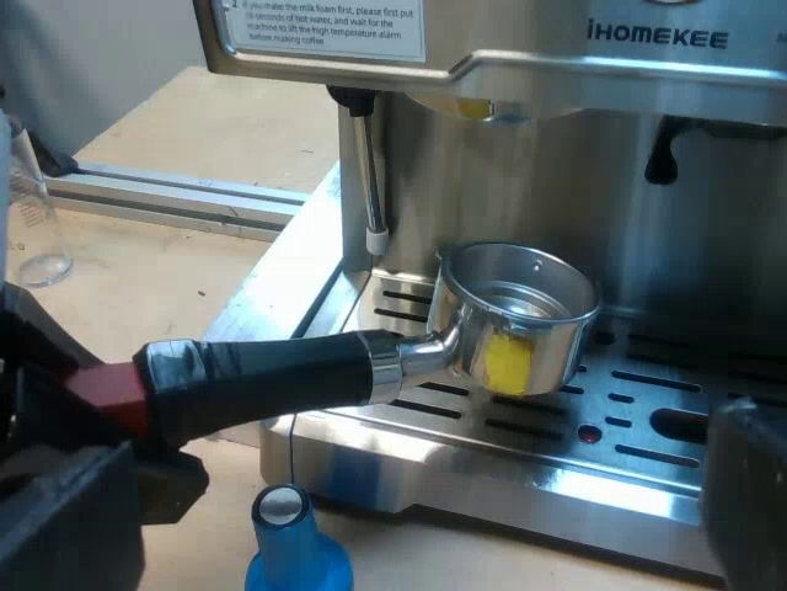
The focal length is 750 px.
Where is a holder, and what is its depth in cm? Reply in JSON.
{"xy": [510, 326], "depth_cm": 25.8}
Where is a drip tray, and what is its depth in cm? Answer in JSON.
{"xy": [640, 419], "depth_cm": 36.1}
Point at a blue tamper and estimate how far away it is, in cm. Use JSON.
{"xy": [289, 548], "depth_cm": 31.6}
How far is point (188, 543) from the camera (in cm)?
38.3
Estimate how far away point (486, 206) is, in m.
0.406
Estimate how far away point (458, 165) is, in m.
0.396
